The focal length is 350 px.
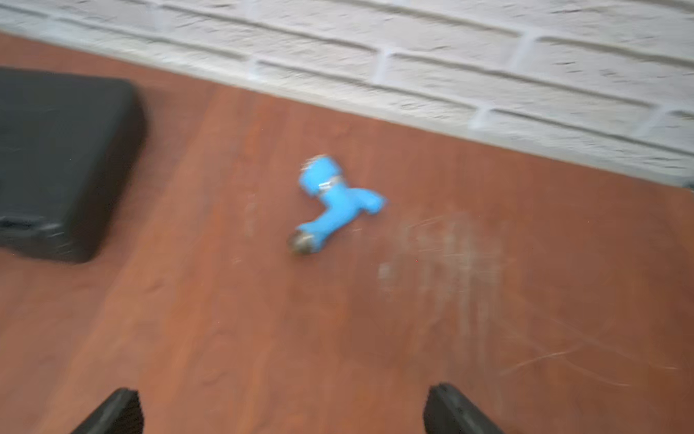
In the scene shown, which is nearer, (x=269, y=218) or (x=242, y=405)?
(x=242, y=405)

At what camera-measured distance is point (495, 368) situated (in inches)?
12.70

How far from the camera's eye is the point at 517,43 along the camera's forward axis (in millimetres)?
446

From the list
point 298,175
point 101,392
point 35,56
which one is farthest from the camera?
point 35,56

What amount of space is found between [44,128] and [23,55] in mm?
261

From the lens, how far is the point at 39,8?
0.421 meters

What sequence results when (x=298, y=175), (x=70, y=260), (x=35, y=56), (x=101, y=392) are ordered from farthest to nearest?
(x=35, y=56) > (x=298, y=175) > (x=70, y=260) > (x=101, y=392)

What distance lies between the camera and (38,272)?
0.275m

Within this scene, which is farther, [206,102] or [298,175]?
[206,102]

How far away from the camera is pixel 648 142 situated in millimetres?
485

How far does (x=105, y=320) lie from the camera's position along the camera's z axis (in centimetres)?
27.0

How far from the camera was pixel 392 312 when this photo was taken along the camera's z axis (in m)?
0.329

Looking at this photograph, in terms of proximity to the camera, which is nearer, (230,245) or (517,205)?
(230,245)

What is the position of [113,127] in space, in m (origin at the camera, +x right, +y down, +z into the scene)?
(-0.240, -0.085, 0.319)

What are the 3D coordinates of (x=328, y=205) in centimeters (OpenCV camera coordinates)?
(-2.3, -1.1, 36.9)

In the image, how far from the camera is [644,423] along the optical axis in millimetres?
329

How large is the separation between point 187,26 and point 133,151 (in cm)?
18.2

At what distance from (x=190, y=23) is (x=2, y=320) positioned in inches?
14.63

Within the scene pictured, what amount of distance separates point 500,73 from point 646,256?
245mm

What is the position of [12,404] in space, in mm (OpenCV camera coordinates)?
(-255, 135, 226)

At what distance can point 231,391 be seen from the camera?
266 millimetres

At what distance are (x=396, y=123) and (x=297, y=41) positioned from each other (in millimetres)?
162

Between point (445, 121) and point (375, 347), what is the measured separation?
336 mm
